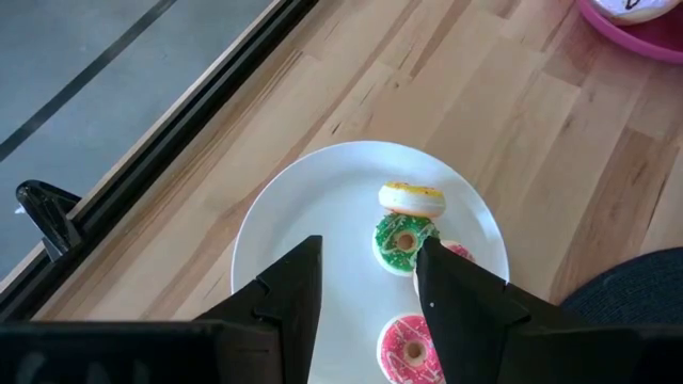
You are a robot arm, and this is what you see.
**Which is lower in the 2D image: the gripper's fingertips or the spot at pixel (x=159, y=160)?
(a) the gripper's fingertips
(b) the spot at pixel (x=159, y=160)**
(a) the gripper's fingertips

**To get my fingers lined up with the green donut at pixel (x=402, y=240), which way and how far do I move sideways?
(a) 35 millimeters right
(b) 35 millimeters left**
(a) 35 millimeters right

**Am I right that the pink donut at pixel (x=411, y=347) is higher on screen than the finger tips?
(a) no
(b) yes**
(a) no

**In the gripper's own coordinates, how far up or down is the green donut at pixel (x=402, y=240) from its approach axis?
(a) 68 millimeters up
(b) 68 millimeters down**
(b) 68 millimeters down

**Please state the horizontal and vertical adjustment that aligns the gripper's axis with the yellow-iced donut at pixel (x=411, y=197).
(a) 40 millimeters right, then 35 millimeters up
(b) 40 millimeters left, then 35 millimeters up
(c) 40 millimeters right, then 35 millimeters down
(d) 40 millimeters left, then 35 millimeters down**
(c) 40 millimeters right, then 35 millimeters down

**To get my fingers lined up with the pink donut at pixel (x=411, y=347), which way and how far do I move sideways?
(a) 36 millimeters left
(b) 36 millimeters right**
(b) 36 millimeters right

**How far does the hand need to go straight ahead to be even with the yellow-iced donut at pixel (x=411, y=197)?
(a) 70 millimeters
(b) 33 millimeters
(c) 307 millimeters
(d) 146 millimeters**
(d) 146 millimeters

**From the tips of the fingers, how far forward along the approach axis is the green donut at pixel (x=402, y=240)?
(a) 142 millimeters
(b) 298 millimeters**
(a) 142 millimeters

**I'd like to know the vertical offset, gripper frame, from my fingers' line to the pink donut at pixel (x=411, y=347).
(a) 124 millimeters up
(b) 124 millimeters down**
(b) 124 millimeters down

